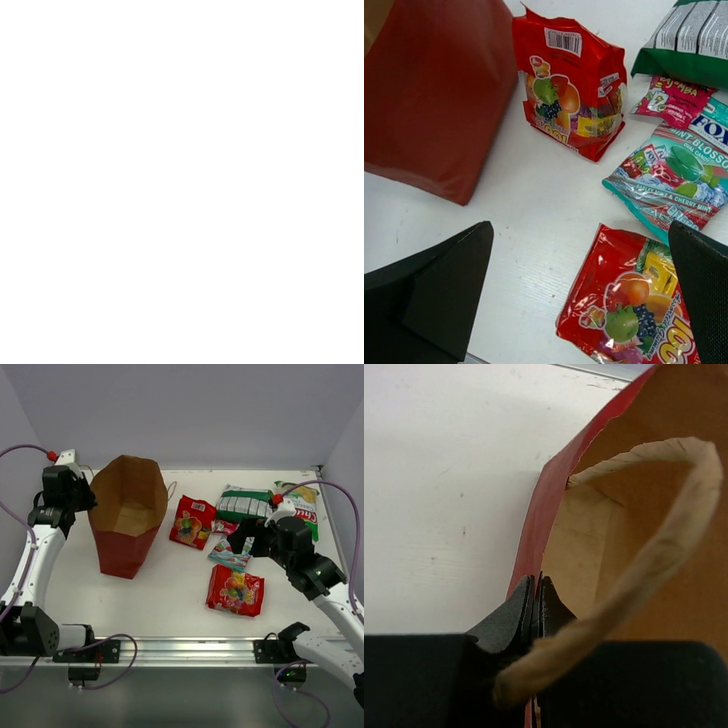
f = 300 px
The teal packet at pixel (694, 165) sits on which side of the fingers, left or right? -> right
Along the direction of approach, how far does the teal packet at pixel (694, 165) lie ahead of the tips, in mm? Roughly is fine. -> 161
